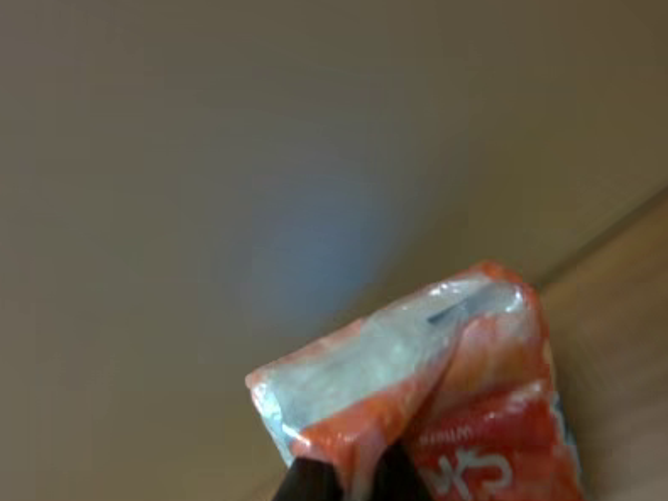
what is the distance from camera to the surface at (317, 253) minus the distance to the surface at (383, 129)
A. 3.8 cm B. 5.6 cm
B

How far does the surface at (592, 102) sit from the surface at (49, 258)?
A. 29.0 cm B. 17.2 cm
A

What's the camera's distance to the surface at (60, 275)?
A. 46.9 cm B. 29.9 cm
B

The surface at (49, 258) or the surface at (268, 49): which one is nearer the camera?
A. the surface at (268, 49) B. the surface at (49, 258)
A

In this picture, how far from the camera is the surface at (626, 437)?
A. 31.5 cm B. 106.2 cm C. 57.8 cm D. 17.1 cm
A

